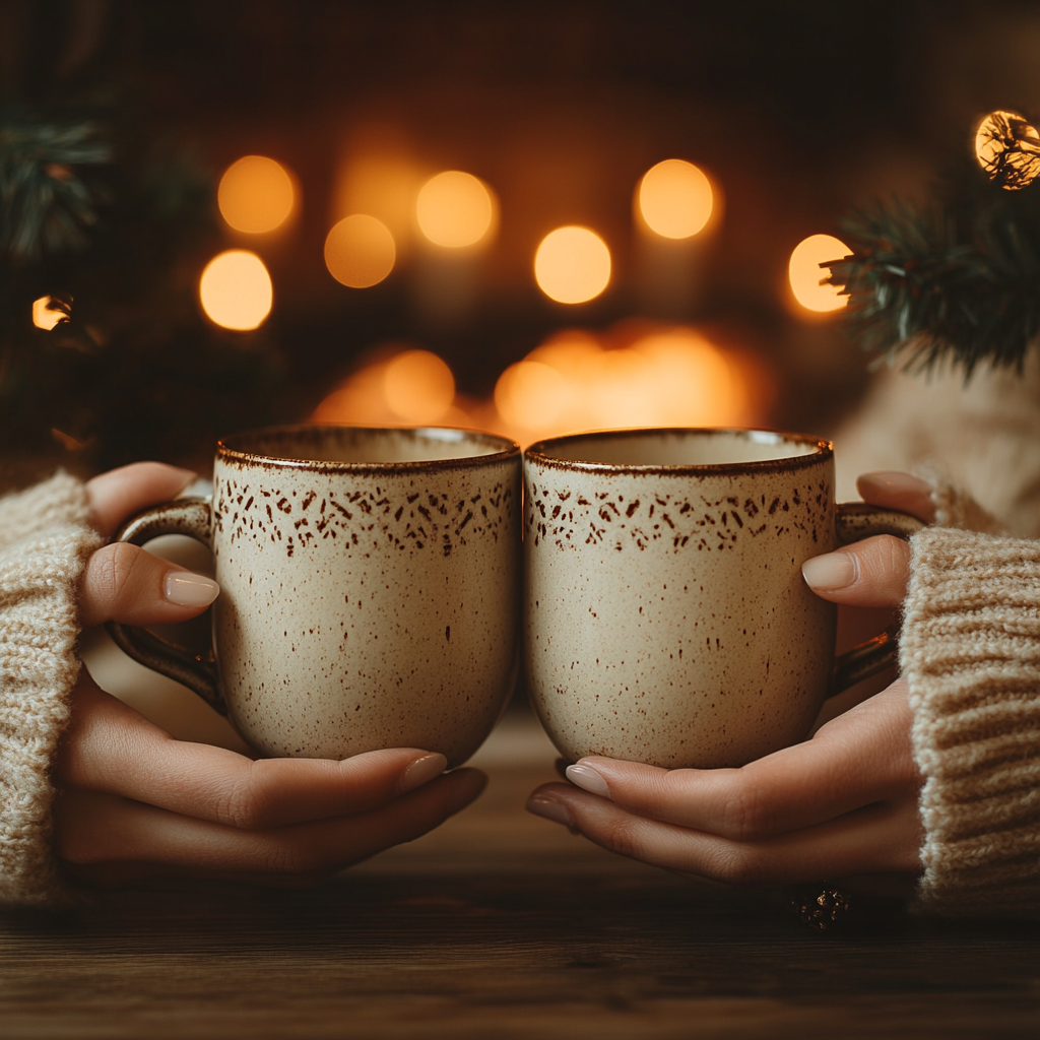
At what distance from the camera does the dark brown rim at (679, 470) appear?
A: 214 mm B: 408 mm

B

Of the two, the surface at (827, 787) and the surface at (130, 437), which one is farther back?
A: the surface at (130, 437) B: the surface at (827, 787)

A

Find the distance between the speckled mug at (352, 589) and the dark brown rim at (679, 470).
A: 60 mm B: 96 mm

B

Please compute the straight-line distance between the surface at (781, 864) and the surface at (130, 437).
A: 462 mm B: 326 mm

B

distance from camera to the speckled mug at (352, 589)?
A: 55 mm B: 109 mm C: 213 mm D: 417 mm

D

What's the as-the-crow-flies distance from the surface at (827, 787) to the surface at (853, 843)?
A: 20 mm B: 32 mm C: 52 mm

A

